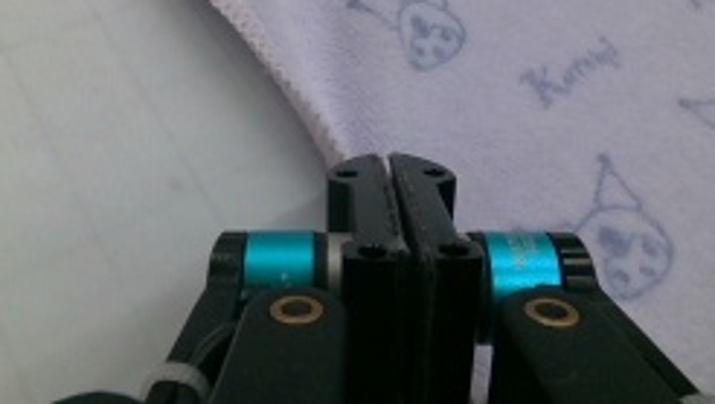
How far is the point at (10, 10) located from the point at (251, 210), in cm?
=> 6.9 centimetres
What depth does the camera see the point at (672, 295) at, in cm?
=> 11.0 centimetres
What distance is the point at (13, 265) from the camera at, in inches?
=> 4.1 inches
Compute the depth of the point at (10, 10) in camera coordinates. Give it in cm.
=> 12.8 centimetres
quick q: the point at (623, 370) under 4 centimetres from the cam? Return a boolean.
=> False
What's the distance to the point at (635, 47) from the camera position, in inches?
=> 6.0 inches
